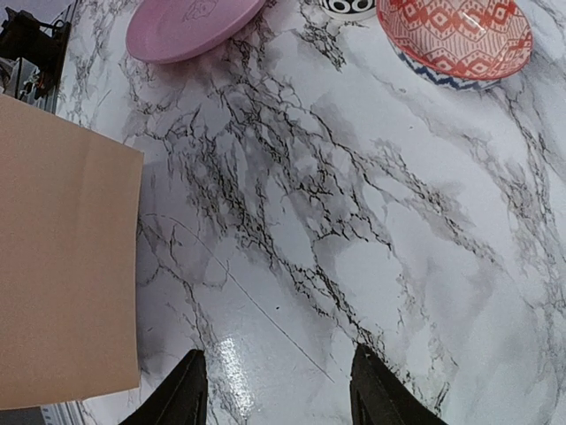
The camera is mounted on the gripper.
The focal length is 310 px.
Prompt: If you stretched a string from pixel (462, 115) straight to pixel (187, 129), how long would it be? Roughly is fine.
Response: About 0.24 meters.

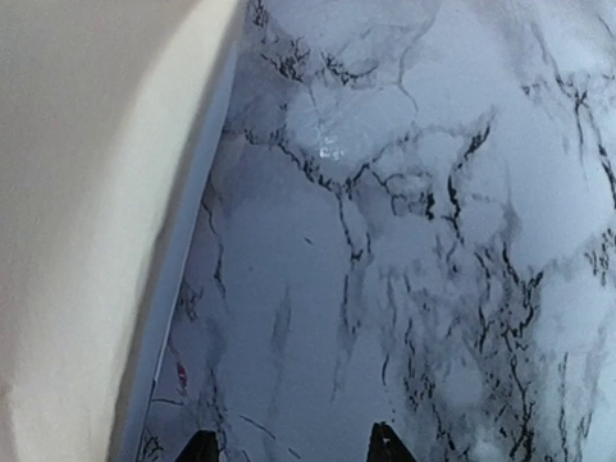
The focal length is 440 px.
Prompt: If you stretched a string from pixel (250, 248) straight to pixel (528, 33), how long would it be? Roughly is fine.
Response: About 0.11 meters.

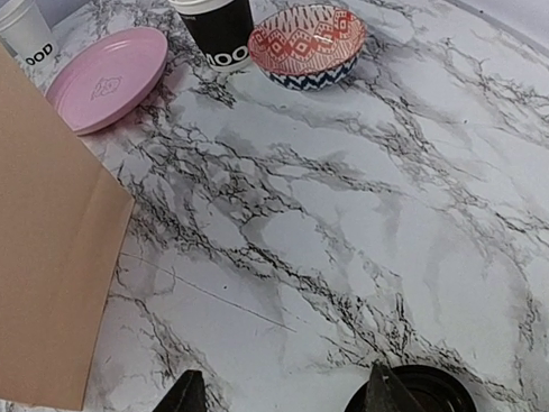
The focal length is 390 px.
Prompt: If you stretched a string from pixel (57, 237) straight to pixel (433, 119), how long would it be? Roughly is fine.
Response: About 0.34 meters.

